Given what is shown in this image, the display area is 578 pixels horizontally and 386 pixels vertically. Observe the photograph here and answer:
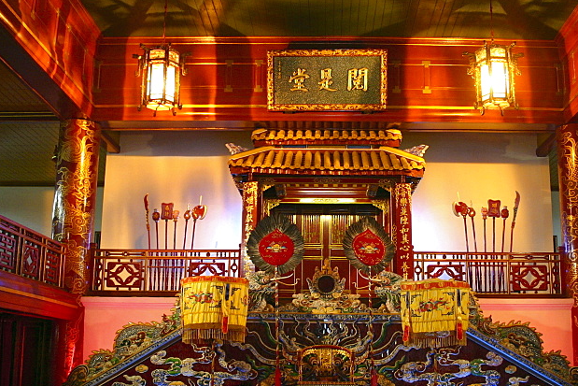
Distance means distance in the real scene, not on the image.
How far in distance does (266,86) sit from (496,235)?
4.42 metres

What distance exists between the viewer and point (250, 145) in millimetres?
12153

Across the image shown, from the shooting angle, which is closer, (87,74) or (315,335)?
(315,335)

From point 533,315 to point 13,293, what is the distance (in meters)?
6.63

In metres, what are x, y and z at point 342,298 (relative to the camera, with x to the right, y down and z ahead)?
(0.63, 1.25, 8.47)

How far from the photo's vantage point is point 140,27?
408 inches

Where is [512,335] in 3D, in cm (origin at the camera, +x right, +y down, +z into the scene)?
(258, 164, 818)

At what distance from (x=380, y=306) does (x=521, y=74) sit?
13.2 ft

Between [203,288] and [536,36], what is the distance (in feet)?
20.4

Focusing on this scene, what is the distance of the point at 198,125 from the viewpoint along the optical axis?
423 inches

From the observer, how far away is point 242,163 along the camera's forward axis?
1026cm

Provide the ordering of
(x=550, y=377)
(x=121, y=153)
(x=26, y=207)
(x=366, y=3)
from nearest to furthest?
(x=550, y=377), (x=366, y=3), (x=121, y=153), (x=26, y=207)

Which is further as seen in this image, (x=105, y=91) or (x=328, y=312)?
(x=105, y=91)

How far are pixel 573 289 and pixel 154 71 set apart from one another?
613 cm

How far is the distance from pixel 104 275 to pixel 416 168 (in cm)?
463

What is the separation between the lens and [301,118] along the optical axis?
10.5 meters

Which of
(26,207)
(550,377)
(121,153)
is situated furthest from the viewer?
(26,207)

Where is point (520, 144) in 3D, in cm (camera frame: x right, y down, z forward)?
(387, -81, 1187)

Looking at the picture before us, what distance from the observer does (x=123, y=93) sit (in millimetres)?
10456

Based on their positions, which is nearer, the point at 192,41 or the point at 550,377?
the point at 550,377

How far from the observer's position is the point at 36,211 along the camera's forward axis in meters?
15.0

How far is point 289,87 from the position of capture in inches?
407

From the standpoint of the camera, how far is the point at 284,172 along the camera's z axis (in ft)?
33.1
